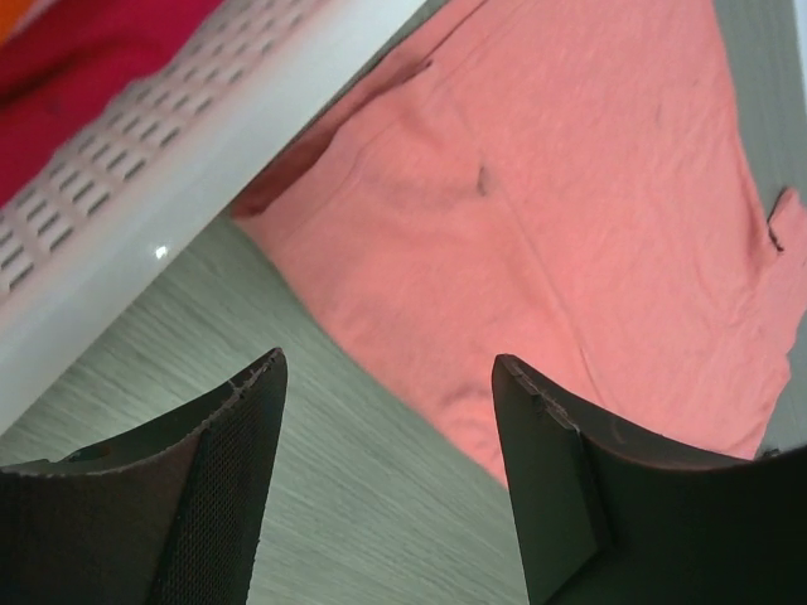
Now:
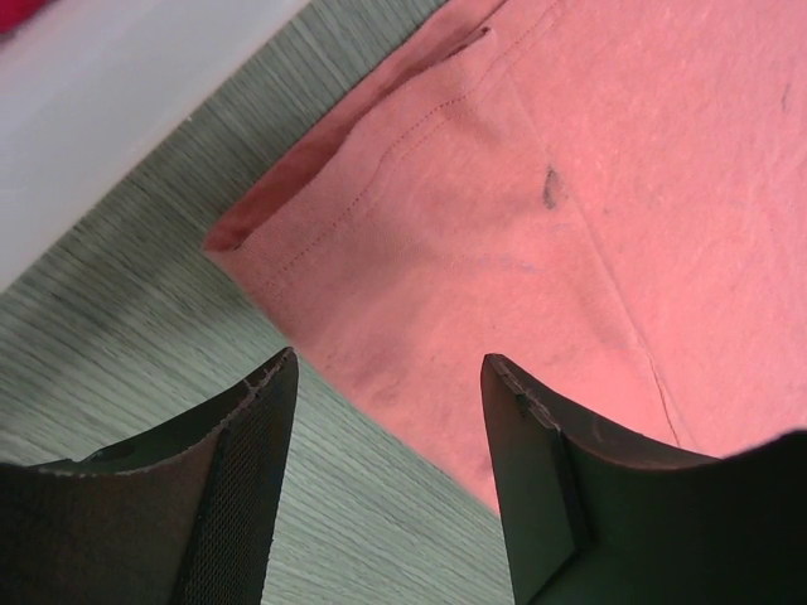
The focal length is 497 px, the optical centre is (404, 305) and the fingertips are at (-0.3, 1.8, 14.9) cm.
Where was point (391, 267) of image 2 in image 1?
[366, 237]
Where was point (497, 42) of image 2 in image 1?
[438, 71]
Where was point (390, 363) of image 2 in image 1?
[367, 313]
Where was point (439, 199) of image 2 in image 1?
[400, 187]
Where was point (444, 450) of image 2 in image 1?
[410, 385]
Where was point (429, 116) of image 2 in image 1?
[390, 125]
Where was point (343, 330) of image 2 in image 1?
[333, 284]
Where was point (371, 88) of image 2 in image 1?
[348, 104]
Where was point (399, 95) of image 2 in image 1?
[368, 109]
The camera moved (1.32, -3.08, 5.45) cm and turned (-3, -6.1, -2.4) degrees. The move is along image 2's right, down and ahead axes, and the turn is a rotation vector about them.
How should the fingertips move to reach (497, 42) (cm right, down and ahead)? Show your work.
Match in image 1: (438, 71)
Lens distortion: small
Without the rotation = (438, 71) rotated by (3, 6.1, 2.4) degrees = (504, 38)
Parallax in x = 504 - 497 = 7 px, too small to triangulate
Estimated depth: about 17.9 cm
Right of the camera = (x - centre x) * depth / focal length = (497 - 404) * 17.9 / 497 = 3.3 cm
Down from the camera = (y - centre y) * depth / focal length = (42 - 305) * 17.9 / 497 = -9.5 cm
From the fingertips = (right, down, depth) - fingertips = (3.3, -9.5, 17.9) - (-0.3, 1.8, 14.9) = (3.6, -11.3, 3.0) cm
Would the fingertips close on that exact spot? no
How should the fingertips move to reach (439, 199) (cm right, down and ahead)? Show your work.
Match in image 1: (400, 187)
Lens distortion: small
Without the rotation = (400, 187) rotated by (3, 6.1, 2.4) degrees = (459, 159)
Parallax in y = 159 - 199 = -40 px
Pixels from centre = 159 - 305 = -146 px
Depth = (focal length * move down - pixels from centre * move ahead) / parallax = (497 * (-3.08) - (-146) * 5.45) / (-40) = (-1530.76 - (-795.7)) / (-40) = -735.06 / (-40) = 18.4 cm
Right of the camera = (x - centre x) * depth / focal length = (439 - 404) * 18.4 / 497 = 1.3 cm
Down from the camera = (y - centre y) * depth / focal length = (199 - 305) * 18.4 / 497 = -3.9 cm
From the fingertips = (right, down, depth) - fingertips = (1.3, -3.9, 18.4) - (-0.3, 1.8, 14.9) = (1.6, -5.7, 3.5) cm
Would the fingertips close on that exact spot? no
